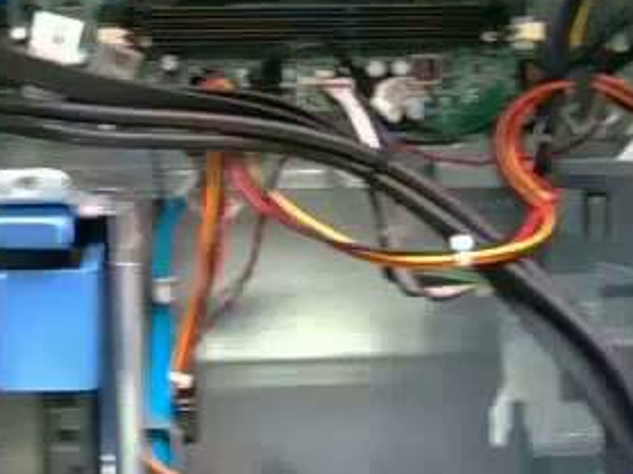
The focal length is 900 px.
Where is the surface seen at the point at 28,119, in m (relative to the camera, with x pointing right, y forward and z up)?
(-0.085, 0.255, 0.035)

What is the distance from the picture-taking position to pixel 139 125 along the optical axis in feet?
0.852

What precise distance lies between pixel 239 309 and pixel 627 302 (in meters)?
0.140

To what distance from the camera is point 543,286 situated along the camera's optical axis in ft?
0.876

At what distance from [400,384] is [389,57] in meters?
0.126

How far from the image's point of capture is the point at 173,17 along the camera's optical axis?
32.4 centimetres

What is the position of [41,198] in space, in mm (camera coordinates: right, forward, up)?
(-59, 188, 8)

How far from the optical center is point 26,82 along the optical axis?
0.253 metres

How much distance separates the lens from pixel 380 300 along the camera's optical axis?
353 millimetres

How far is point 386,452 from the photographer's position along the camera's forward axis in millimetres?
358

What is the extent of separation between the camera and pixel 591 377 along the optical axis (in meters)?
0.266

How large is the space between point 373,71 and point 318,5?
32mm

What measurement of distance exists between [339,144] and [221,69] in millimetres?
75

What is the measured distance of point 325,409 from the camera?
0.353 meters

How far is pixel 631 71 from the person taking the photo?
1.148ft

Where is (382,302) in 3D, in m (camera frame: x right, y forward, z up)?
(0.024, 0.353, -0.025)

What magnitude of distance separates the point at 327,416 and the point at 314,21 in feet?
0.493

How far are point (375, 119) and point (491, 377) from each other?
0.116 meters
